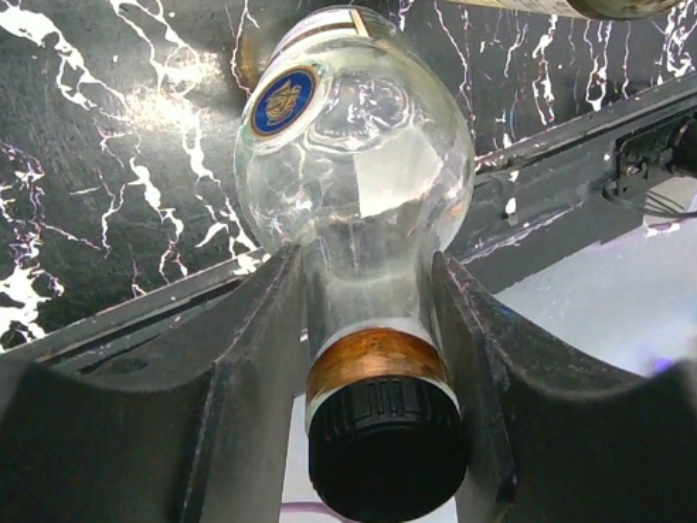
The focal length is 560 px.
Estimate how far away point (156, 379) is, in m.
0.063
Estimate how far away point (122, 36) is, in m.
0.301
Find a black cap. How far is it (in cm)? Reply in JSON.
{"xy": [387, 438], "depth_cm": 10.0}
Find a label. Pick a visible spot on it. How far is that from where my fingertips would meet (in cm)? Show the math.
Where the fingertips would meet: at (367, 262), depth ≈ 14.9 cm
Label: at (286, 97), depth ≈ 18.0 cm
Forward = object depth − fingertip depth = 18.0 − 14.9 = 3.1 cm
Right of the fingertips ≈ -2.7 cm
Down from the fingertips ≈ -5.0 cm
Total distance = √(forward² + right² + down²) = √(3.1² + (-2.7)² + (-5.0)²) = 6.5 cm
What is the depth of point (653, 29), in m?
0.503
